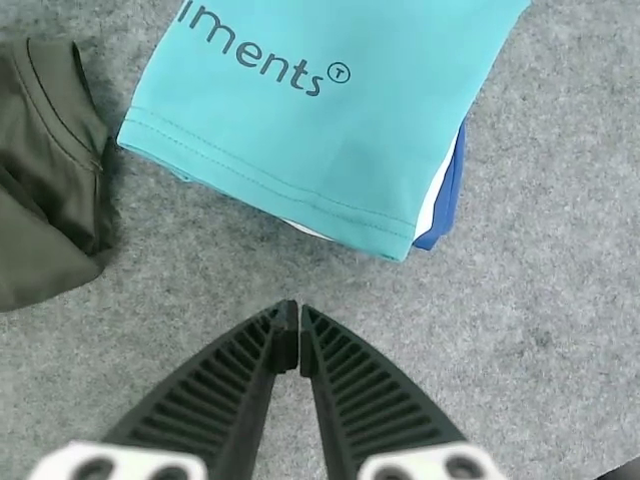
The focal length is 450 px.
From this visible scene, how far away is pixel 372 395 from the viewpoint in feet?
0.313

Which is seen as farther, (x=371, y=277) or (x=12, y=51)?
(x=371, y=277)

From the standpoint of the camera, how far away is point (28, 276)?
0.222 metres

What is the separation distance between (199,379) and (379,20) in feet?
0.634

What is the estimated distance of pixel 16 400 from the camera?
0.225 m

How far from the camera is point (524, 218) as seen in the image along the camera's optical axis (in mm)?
304

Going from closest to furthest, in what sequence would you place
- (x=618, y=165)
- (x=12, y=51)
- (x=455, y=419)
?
1. (x=12, y=51)
2. (x=455, y=419)
3. (x=618, y=165)

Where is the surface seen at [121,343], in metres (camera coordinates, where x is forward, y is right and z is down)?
(0.238, -0.103, 0.054)

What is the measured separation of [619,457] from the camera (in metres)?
0.309

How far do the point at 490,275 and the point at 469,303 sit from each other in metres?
0.024

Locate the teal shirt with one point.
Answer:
(330,100)

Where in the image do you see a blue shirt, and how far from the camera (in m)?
[449,191], 0.254 m

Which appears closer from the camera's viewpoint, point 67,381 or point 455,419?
point 67,381

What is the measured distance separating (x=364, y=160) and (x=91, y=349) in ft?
0.550

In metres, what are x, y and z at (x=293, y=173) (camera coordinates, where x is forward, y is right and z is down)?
(0.211, -0.012, -0.031)

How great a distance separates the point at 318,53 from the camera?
0.222m

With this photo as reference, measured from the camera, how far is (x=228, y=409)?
91 mm

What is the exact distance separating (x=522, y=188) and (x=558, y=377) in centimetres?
12.9

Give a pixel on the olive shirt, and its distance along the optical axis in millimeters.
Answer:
(44,200), 223 millimeters

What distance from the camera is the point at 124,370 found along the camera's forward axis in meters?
0.238
